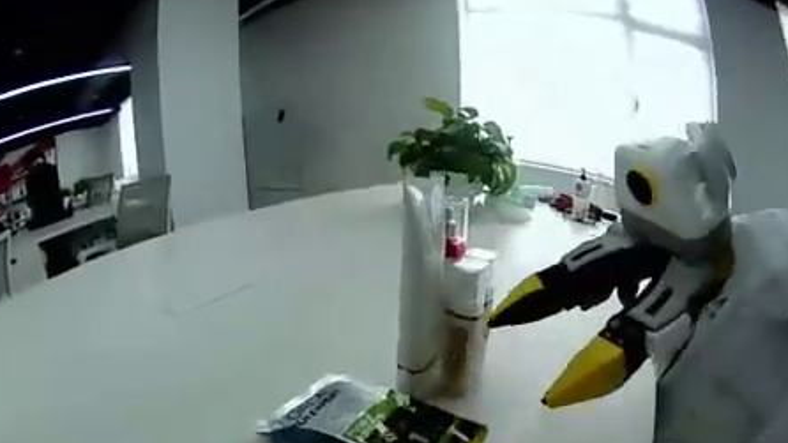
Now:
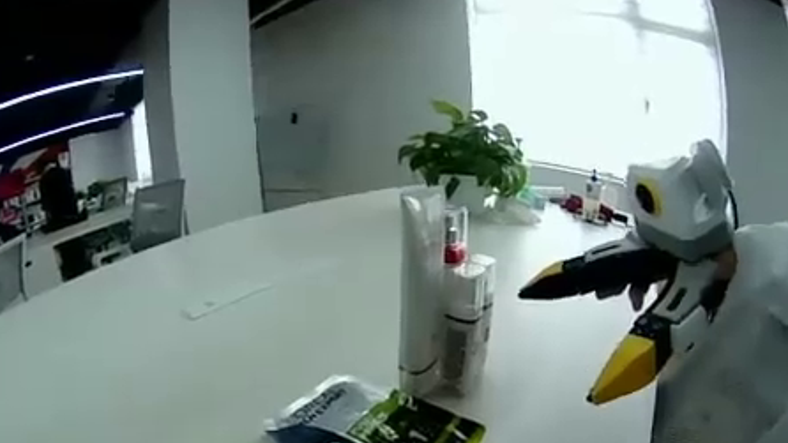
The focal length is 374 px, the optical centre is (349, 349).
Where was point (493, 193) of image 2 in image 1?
[484, 191]
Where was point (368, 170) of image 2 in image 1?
[355, 168]
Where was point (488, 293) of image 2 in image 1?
[489, 289]
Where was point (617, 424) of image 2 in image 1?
[618, 423]
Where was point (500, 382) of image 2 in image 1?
[500, 381]
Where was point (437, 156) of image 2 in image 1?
[427, 152]
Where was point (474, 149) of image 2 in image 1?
[465, 145]
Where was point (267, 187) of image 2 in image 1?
[253, 185]
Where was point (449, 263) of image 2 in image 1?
[450, 258]
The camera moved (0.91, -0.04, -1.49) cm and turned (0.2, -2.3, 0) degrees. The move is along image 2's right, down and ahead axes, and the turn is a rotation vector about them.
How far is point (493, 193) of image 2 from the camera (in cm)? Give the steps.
Match in image 1: (484, 191)
Lens distortion: too large to triangulate
Estimated depth ≈ 103.8 cm
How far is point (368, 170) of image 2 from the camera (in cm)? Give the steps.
Match in image 1: (355, 168)
Lens distortion: too large to triangulate
Estimated depth ≈ 276.0 cm
